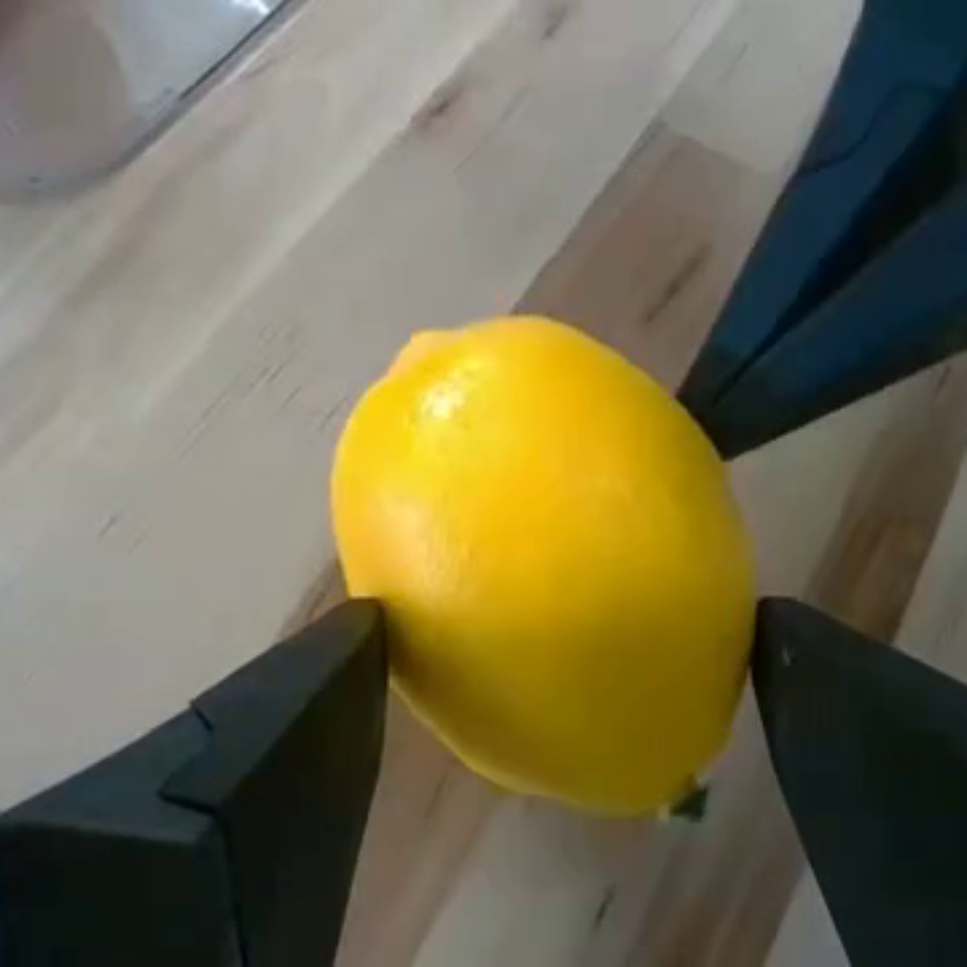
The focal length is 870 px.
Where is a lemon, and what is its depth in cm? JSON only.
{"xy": [541, 538], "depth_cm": 9.6}
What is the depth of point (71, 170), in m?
0.17
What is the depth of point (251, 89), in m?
0.19
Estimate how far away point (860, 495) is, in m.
0.16
